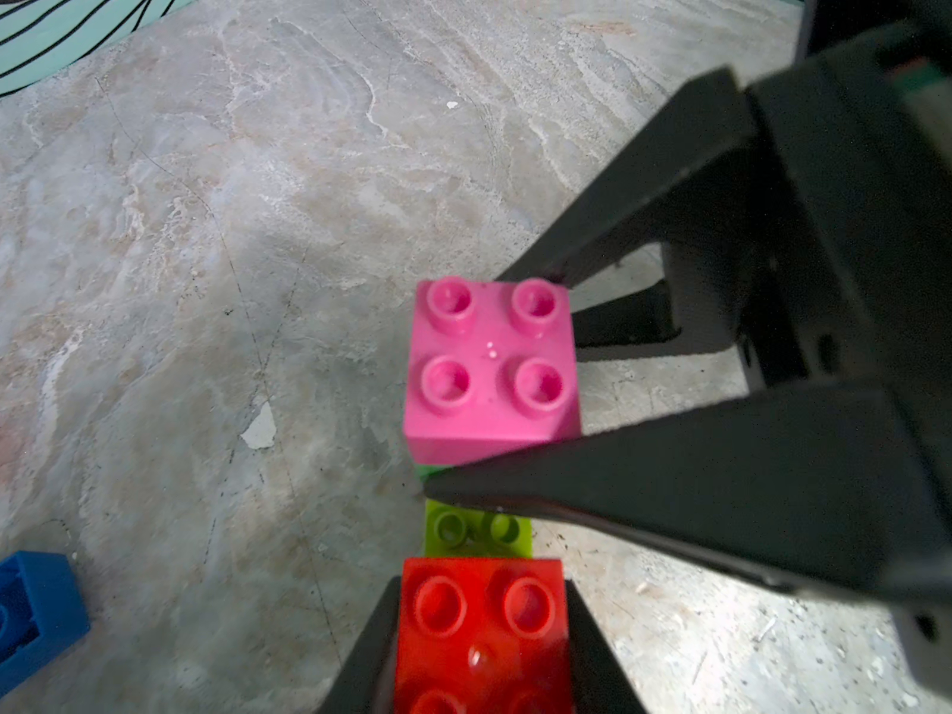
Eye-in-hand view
What is the vertical displacement of the pink brick seen at (494,390) from the gripper axis in the tool frame?
Answer:
A correction of 49mm up.
Give the straight-line distance between the red lego brick seen at (482,623) and the tool tip.
Answer:
18mm in a straight line.
What's the depth of the pink brick seen at (494,390) in this frame?
Answer:
Maybe 76mm.
